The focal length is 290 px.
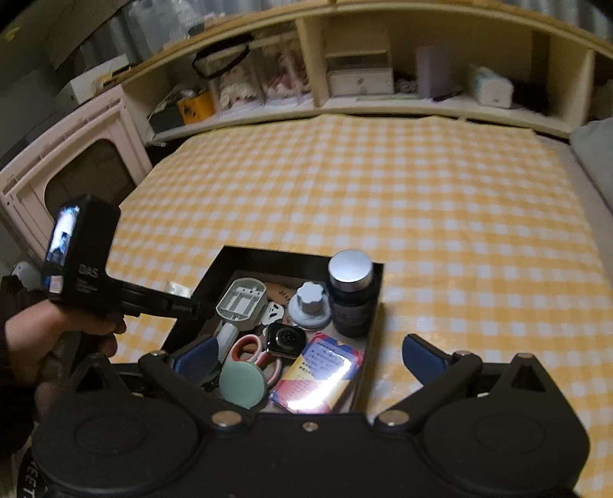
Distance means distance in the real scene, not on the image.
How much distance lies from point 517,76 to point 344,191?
712mm

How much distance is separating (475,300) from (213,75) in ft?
2.79

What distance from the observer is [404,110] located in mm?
572

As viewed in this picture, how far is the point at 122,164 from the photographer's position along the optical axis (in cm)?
59.6

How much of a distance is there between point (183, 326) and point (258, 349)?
8.7cm

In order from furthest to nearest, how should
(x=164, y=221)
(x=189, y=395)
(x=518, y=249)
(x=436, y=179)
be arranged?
(x=164, y=221), (x=436, y=179), (x=518, y=249), (x=189, y=395)

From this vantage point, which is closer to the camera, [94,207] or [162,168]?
[94,207]

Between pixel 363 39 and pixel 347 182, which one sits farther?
pixel 363 39

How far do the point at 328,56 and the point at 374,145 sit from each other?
312 millimetres

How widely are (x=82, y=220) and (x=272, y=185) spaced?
15.45 inches

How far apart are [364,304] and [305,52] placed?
23.15 inches

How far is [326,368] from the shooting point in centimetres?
26.8

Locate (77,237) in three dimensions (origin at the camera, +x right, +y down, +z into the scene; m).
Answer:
(-0.144, -0.018, 0.130)

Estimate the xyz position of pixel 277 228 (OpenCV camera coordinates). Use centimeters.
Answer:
(-5.5, -5.8, 43.3)

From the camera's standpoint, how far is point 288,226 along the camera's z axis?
430mm

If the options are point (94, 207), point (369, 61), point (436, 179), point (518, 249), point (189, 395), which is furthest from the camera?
point (369, 61)

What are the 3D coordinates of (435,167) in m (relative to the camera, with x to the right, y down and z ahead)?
(0.212, -0.171, 0.443)

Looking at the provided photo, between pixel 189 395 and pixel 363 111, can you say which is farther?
pixel 363 111

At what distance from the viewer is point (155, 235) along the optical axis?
0.48 meters

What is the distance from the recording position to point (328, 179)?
48.1 cm

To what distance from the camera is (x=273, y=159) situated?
0.55 metres

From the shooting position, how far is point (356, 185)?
45.9cm

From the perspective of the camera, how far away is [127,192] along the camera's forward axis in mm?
637
